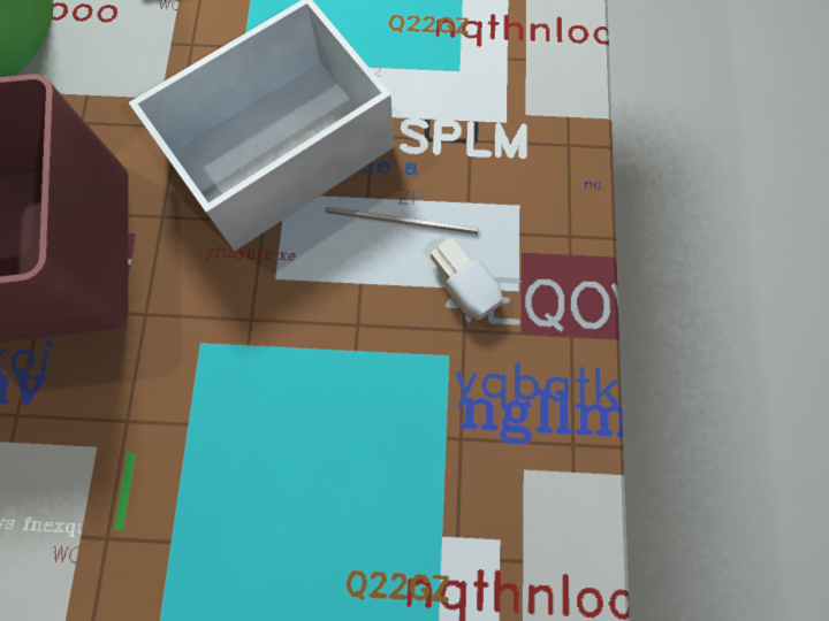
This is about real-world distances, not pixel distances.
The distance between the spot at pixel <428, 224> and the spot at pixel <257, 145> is 0.090 metres.
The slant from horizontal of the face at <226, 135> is 0 deg.
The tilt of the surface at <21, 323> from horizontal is 90 deg.
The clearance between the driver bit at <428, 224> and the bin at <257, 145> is 0.007 metres.
